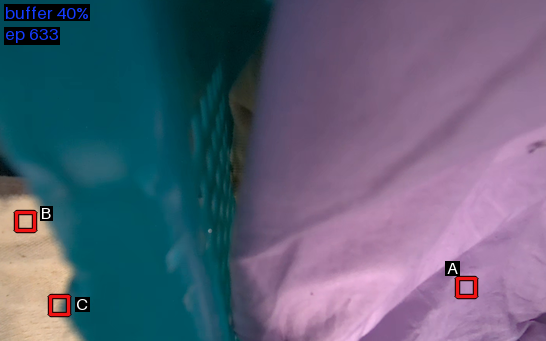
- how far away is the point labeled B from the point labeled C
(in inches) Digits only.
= 2.3
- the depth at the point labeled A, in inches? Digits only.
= 5.2
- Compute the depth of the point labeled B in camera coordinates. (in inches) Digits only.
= 4.8
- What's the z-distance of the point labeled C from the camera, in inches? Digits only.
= 5.8
